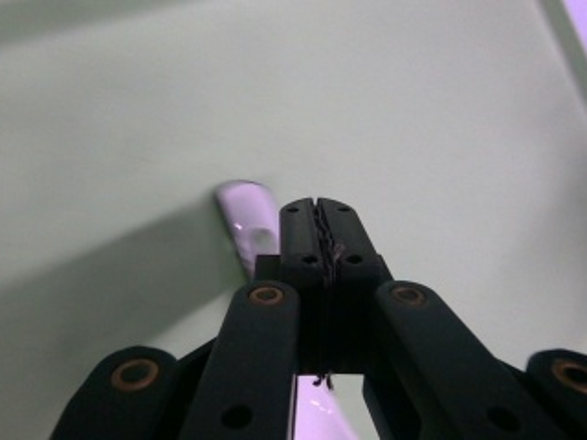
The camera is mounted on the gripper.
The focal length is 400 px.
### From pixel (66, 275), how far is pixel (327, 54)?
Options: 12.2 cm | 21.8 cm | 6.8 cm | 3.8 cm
12.2 cm

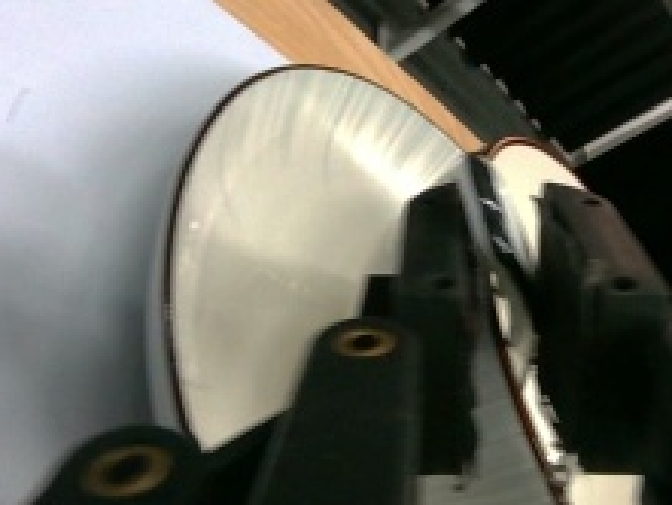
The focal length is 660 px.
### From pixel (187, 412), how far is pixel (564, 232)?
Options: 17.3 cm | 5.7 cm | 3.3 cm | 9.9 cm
5.7 cm

